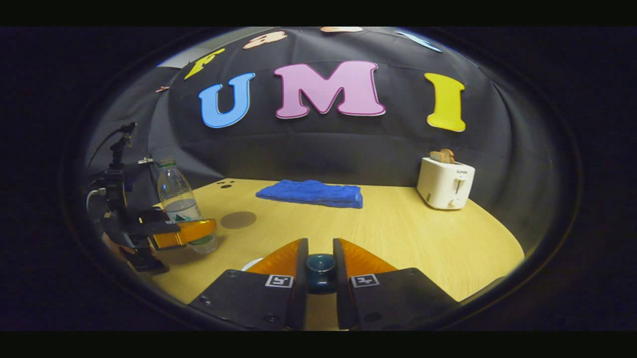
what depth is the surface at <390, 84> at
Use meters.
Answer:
~0.43 meters
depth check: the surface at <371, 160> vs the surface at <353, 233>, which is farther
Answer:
The surface at <371, 160>
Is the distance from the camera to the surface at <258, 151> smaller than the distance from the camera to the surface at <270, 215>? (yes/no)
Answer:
No
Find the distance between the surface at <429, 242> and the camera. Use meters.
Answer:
~0.26 meters
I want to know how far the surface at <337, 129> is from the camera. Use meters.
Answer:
~0.55 meters
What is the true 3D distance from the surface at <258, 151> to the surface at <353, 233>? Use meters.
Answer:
~0.54 meters
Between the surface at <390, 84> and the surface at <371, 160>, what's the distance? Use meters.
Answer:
~0.35 meters
